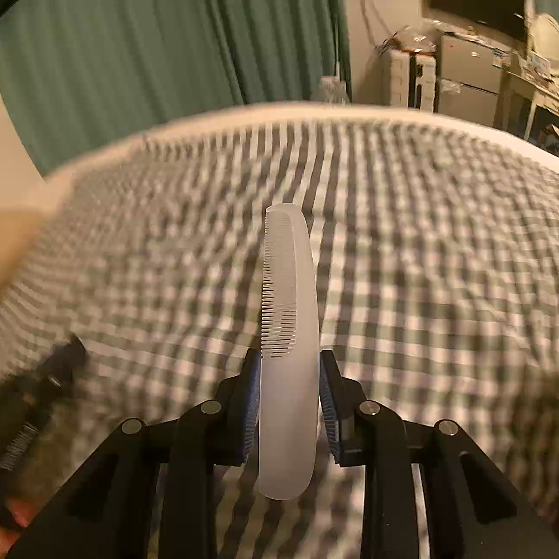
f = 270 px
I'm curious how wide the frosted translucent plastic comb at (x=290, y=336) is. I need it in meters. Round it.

Approx. 0.03 m

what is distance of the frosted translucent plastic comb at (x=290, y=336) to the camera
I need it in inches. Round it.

Approx. 5 in

